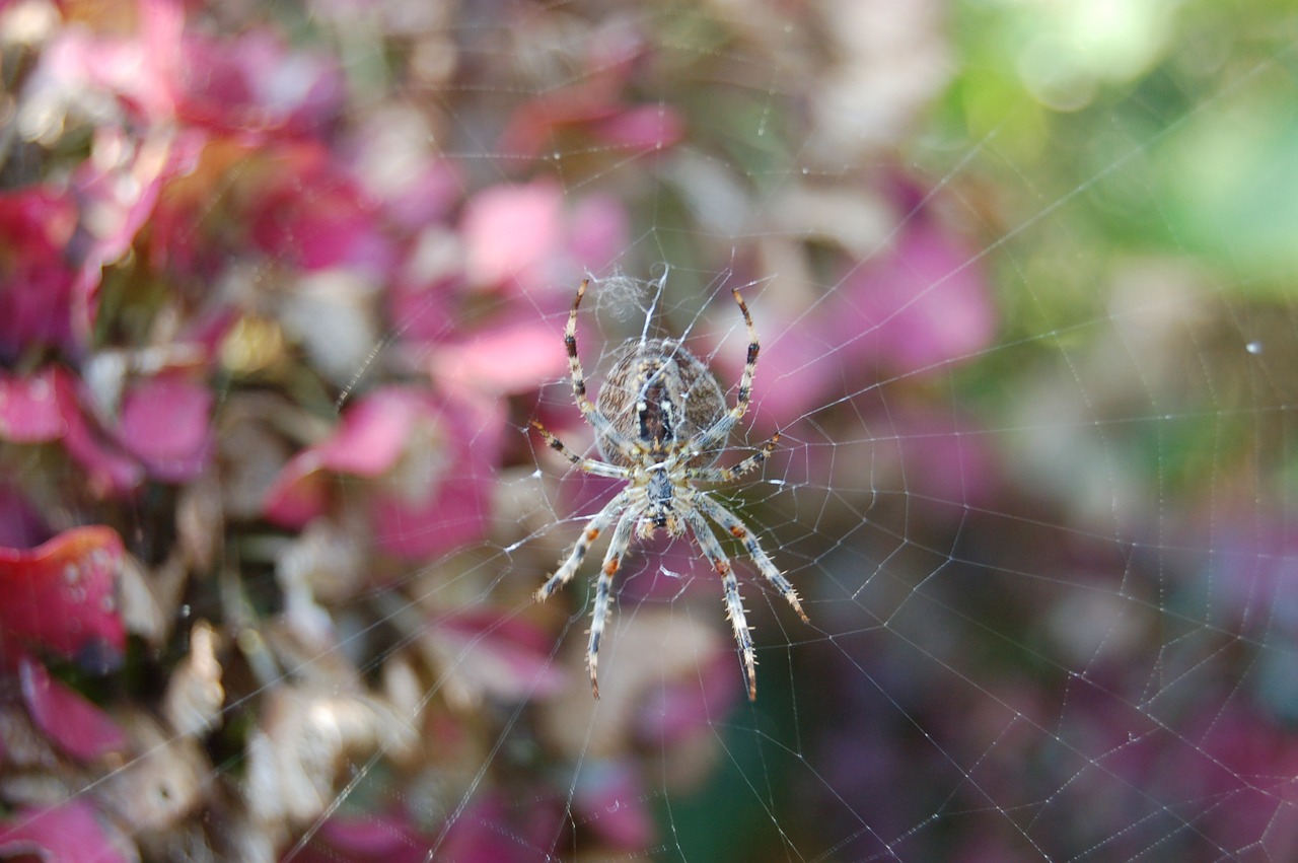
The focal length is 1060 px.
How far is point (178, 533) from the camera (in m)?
0.059
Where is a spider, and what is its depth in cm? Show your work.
Position in the image: (665, 470)
Edge pixels: (587, 279), (750, 700)
Size in the image = √((750 − 587)² + (700 − 279)²) = 451 px
Actual size ≈ 4.0 cm
Depth = focal length × actual size ÷ size in the image = 1060 × 4.0 ÷ 451 = 9.4 cm
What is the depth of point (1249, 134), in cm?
7.4
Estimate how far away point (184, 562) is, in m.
0.057
